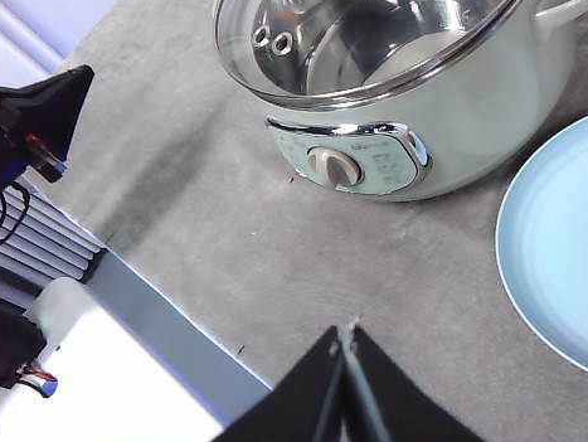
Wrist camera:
**The spot at pixel 466,19 or the steamer seen at 436,95, farther from camera?
Options: the steamer seen at 436,95 | the spot at pixel 466,19**
the spot at pixel 466,19

**Using depth, how far is the steamer seen at 436,95 from the spot at pixel 144,49?
Options: 25.9 cm | 51.6 cm**
51.6 cm

**Depth order question: does the spot at pixel 278,212 come after the spot at pixel 476,44 going away from the camera?
Options: Yes | No**
Yes

**Need the camera-distance difference: the spot at pixel 144,49 minus the spot at pixel 437,345.
Options: 36.5 cm | 18.6 cm | 141.3 cm | 71.9 cm**
36.5 cm

**Depth estimate for the spot at pixel 124,78, please.
Options: 557.1 cm | 73.7 cm | 144.7 cm | 283.9 cm**
73.7 cm

**If I'm looking through this camera, how far away is the spot at pixel 268,9?
Options: 32.3 cm | 66.4 cm | 95.2 cm | 46.3 cm**
46.3 cm

